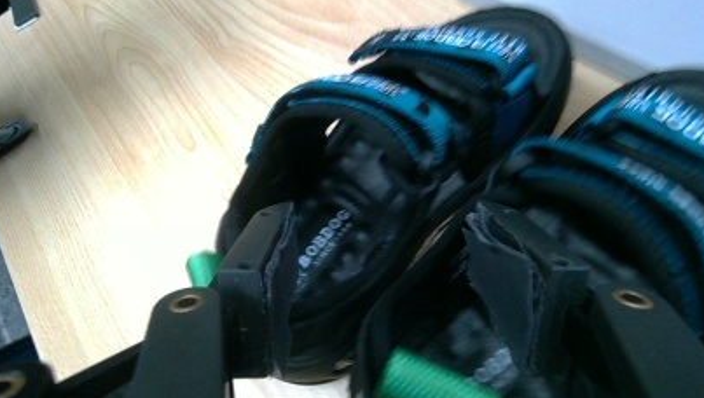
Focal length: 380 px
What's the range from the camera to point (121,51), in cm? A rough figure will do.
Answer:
28 centimeters or so.
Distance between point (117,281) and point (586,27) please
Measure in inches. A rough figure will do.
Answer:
Looks like 11 inches.
